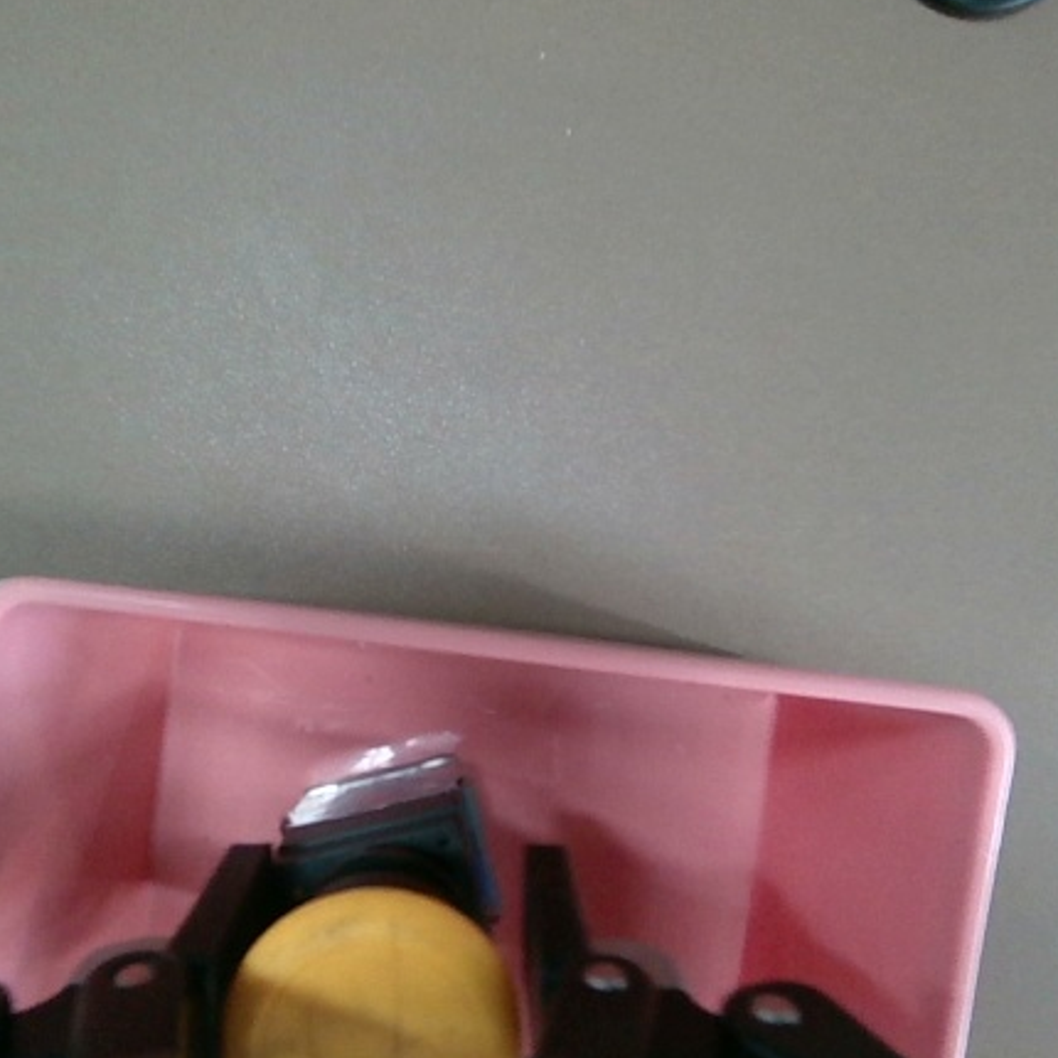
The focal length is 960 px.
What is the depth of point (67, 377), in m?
0.195
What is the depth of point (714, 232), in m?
0.197
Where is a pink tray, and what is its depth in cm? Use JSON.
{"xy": [766, 823], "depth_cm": 19.8}
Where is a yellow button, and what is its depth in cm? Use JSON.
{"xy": [372, 1005], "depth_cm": 11.8}
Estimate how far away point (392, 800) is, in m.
0.157
